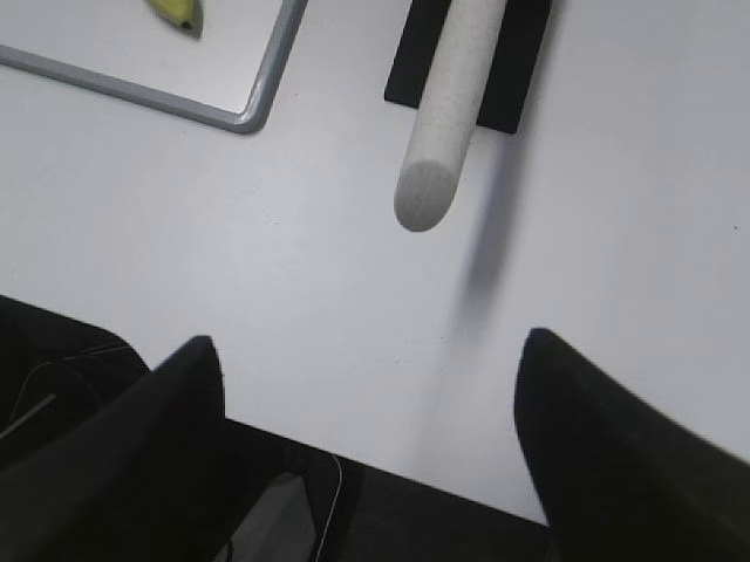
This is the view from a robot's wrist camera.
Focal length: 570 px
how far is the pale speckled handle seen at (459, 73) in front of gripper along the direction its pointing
Close to 83 millimetres.
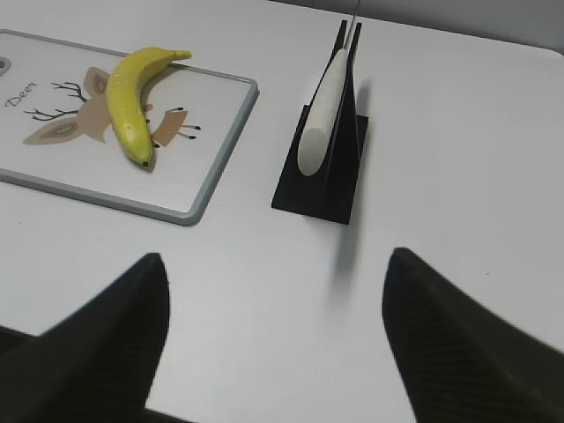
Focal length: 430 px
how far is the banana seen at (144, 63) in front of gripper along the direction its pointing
Close to 417 millimetres.
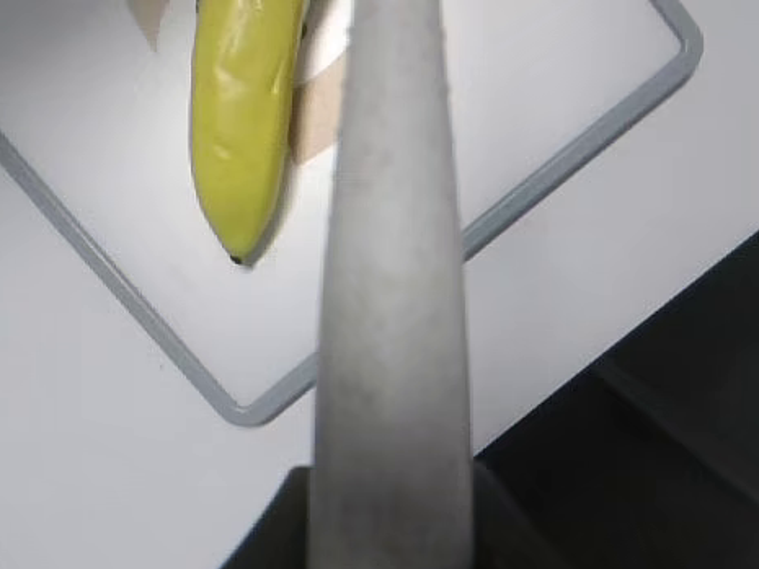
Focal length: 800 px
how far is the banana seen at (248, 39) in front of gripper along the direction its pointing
Close to 176 millimetres.
